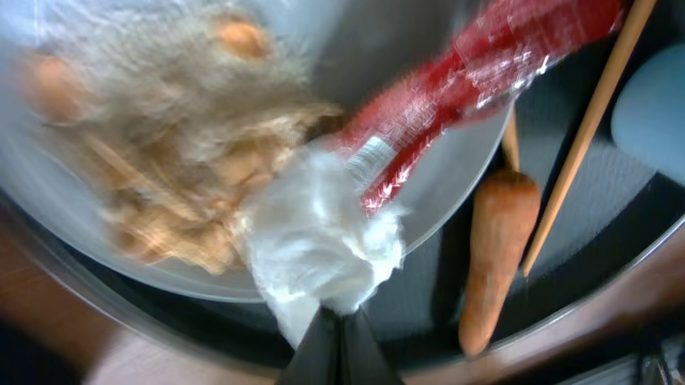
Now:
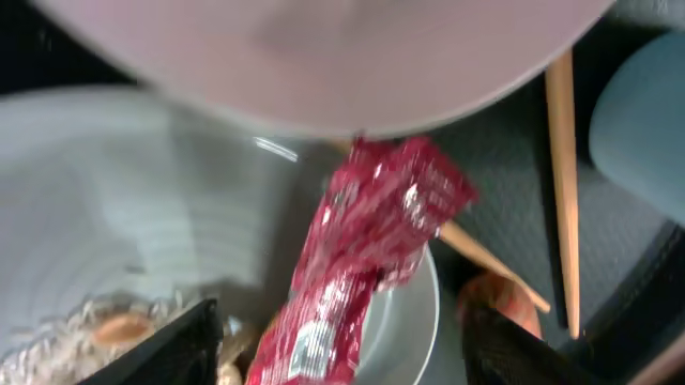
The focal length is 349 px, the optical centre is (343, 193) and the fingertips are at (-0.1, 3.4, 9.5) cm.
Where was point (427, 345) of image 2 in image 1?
[463, 190]
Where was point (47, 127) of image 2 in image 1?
out of view
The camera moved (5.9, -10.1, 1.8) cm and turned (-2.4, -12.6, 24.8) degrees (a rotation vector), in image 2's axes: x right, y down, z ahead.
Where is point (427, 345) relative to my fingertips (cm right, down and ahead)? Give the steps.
In image 1: (463, 190)
Lens distortion: small
Without the rotation = (463, 190) rotated by (2.4, 12.6, -24.8) degrees = (538, 101)
Disparity in y = 101 − 345 = -244 px
Pixels from centre = 101 − 193 = -92 px
Depth = (focal length × move down − pixels from centre × move ahead) / disparity = (349 × (-10.1) − (-92) × 1.8) / (-244) = (-3524.9 − (-165.6)) / (-244) = -3359.3 / (-244) = 13.8 cm
Right of the camera = (x − centre x) × depth / focal length = (427 − 343) × 13.8 / 349 = 3.3 cm
Down from the camera = (y − centre y) × depth / focal length = (345 − 193) × 13.8 / 349 = 6.0 cm
Offset = (right, down, depth) − fingertips = (3.3, 6.0, 13.8) − (-0.1, 3.4, 9.5) = (3.4, 2.6, 4.3) cm
Would closing now pinch that exact spot? no
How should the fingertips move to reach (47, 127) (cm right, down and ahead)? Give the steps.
In image 1: out of view, so can't triangulate
Estimated depth ≈ 8.4 cm
Right of the camera = (x − centre x) × depth / focal length = (47 − 343) × 8.4 / 349 = -7.1 cm
Down from the camera = (y − centre y) × depth / focal length = (127 − 193) × 8.4 / 349 = -1.6 cm
Offset = (right, down, depth) − fingertips = (-7.1, -1.6, 8.4) − (-0.1, 3.4, 9.5) = (-7.0, -5.0, -1.1) cm
Would closing now pinch that exact spot? no
